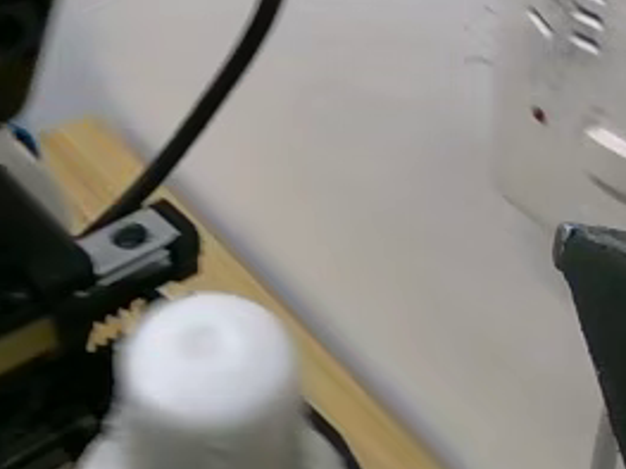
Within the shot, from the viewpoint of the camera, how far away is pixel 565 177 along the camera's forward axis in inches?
11.18

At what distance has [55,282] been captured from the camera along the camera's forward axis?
146mm

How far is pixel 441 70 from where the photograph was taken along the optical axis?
0.358 metres

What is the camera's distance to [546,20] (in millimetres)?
262

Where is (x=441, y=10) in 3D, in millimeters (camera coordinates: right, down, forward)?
(45, -81, 342)

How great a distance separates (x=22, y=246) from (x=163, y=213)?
1.20 inches

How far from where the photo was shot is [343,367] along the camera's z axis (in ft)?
1.680

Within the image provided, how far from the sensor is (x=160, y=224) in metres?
0.165

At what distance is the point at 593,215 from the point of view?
10.99 inches

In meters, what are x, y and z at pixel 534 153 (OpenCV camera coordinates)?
(0.065, -0.025, 0.294)

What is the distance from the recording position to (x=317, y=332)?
532mm

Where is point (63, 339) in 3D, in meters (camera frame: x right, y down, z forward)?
(-0.041, 0.017, 0.152)

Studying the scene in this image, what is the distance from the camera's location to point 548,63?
26.9cm
